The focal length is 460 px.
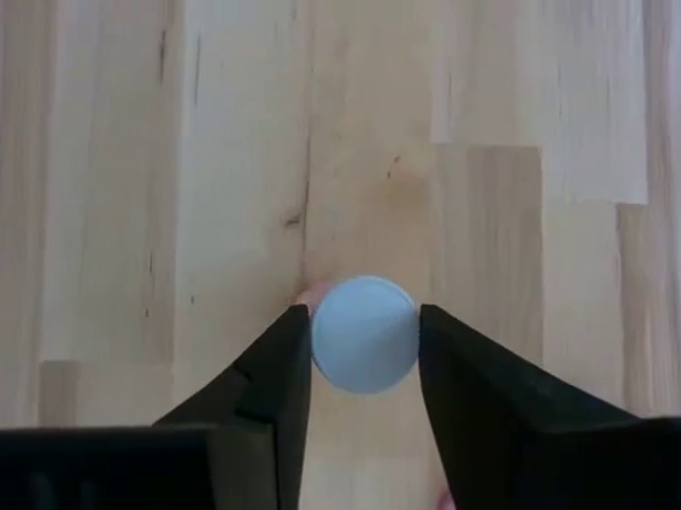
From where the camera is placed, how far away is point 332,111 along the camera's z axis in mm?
168

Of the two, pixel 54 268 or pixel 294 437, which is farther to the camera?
pixel 54 268

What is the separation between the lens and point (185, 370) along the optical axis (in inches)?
6.14

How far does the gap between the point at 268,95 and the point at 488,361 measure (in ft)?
0.423

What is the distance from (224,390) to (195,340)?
9.8cm

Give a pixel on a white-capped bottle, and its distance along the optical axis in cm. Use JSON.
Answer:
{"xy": [363, 333], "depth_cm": 9.8}

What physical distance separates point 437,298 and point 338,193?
0.053 meters

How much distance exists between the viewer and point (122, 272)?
0.156m

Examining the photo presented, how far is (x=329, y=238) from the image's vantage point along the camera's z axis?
0.540 ft

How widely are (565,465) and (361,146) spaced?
134 mm

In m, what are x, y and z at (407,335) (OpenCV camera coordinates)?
(0.015, 0.017, 0.099)

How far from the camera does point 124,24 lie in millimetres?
162

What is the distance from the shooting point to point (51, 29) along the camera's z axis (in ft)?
0.523

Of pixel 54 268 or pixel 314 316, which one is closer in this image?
pixel 314 316

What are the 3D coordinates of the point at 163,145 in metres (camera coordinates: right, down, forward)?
(-0.063, -0.039, 0.161)

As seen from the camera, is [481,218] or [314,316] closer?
[314,316]

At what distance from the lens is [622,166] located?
17.8cm

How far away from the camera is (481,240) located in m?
0.170
